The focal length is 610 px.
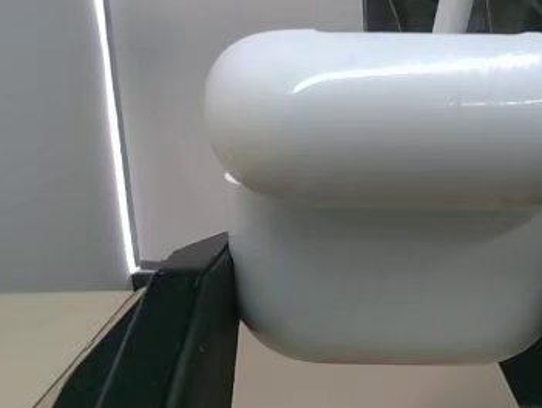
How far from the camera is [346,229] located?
0.271 feet

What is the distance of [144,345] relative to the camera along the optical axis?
0.069 metres

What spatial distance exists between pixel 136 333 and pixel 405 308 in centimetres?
3.8

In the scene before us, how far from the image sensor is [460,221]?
3.16 inches

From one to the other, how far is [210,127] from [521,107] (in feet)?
0.123

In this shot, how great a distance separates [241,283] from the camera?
9.3 centimetres

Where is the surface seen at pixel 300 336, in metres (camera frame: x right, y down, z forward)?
(0.004, 0.020, 0.090)

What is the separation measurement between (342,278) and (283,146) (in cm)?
2.4

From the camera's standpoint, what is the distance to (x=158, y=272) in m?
0.085

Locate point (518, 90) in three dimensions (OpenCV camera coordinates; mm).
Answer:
(28, -13, 66)

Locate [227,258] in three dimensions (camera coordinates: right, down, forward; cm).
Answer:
(-0.6, 0.8, 9.3)

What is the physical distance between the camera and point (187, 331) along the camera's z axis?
0.232ft

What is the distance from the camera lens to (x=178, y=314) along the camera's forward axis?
0.074 meters

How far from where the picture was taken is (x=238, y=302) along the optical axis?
3.76 inches

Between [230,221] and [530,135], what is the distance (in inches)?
1.76

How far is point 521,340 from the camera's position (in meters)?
0.086
